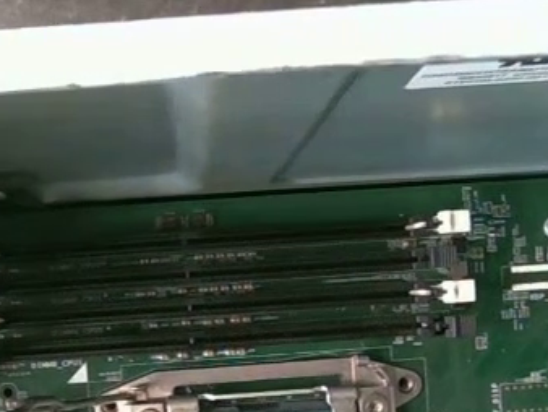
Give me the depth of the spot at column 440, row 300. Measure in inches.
It's about 7.9 in away.
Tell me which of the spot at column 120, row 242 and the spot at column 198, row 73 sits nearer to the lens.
Going with the spot at column 198, row 73.
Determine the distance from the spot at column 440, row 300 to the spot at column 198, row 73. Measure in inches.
About 6.3 in apart.
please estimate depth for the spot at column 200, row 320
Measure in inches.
Close to 7.8 in.
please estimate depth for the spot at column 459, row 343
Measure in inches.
Maybe 8.2 in.
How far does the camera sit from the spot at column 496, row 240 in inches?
The depth is 8.4 in.
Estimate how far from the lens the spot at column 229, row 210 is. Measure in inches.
About 8.0 in from the camera.
